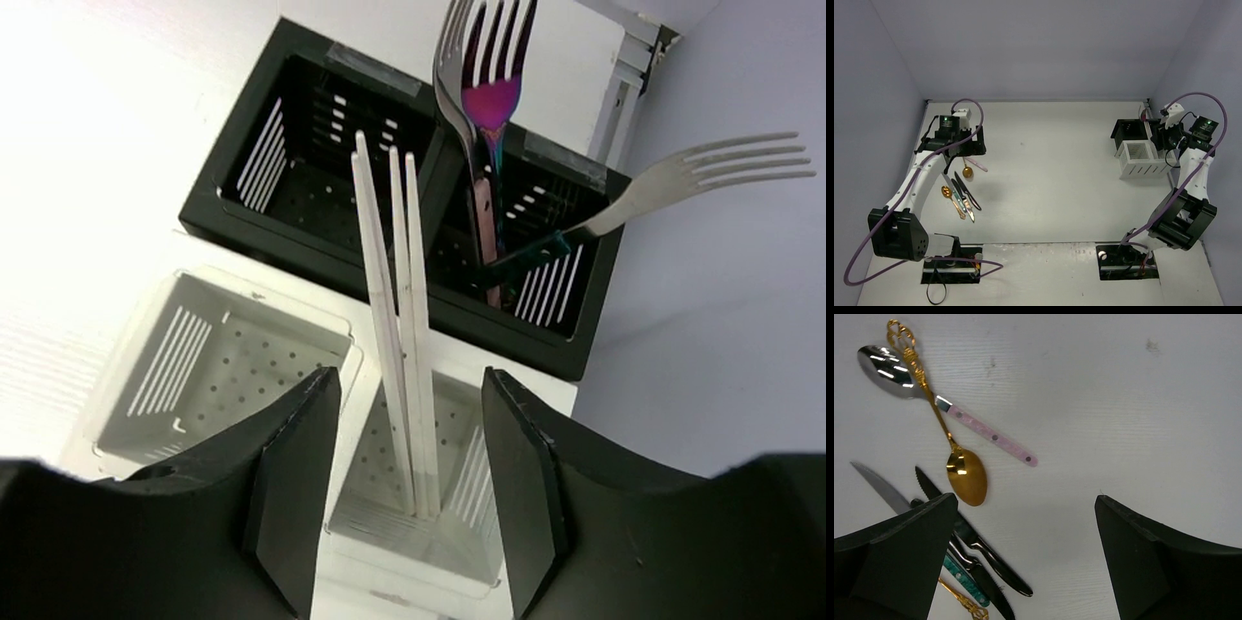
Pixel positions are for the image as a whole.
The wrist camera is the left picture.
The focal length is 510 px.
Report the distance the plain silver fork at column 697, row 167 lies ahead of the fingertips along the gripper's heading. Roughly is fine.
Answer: 4 inches
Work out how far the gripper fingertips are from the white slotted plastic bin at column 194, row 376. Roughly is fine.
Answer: 7 inches
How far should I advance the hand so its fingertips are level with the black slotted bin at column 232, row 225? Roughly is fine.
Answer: 3 inches
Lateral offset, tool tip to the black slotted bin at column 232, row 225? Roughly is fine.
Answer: left by 3 inches
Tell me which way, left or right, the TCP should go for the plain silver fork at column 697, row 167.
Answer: right
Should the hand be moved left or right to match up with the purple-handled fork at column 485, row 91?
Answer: right
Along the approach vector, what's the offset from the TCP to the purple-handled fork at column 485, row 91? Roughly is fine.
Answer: 5 inches
